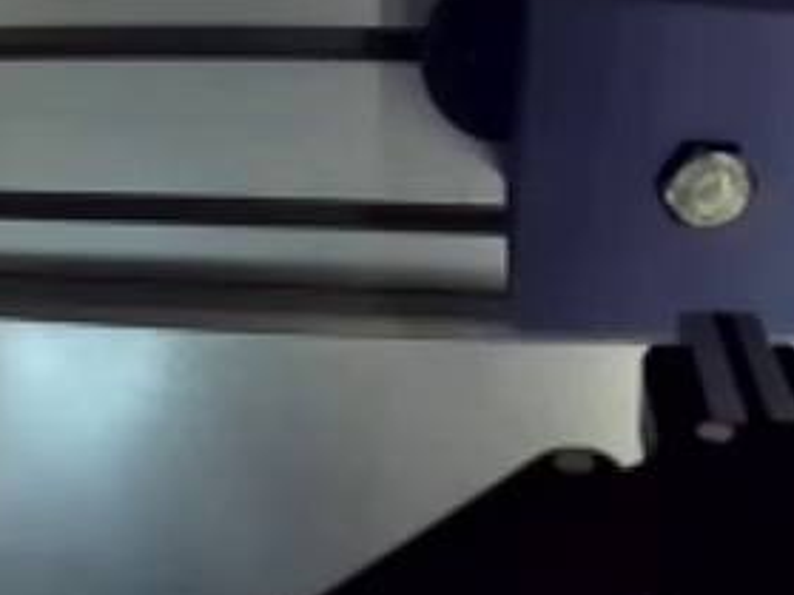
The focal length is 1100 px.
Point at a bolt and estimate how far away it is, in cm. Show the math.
Location: (710, 177)
Opposite edges: (661, 186), (752, 186)
Size in the image = 752 - 661 = 91 px
Physical size ~ 1.9 cm
Depth = focal length * physical size / size in the image = 1100 * 1.9 / 91 = 23.0 cm
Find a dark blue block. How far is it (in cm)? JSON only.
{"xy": [641, 35], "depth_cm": 20.1}
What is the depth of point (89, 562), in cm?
35.4
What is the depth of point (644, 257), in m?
0.225
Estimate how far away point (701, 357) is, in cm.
16.0
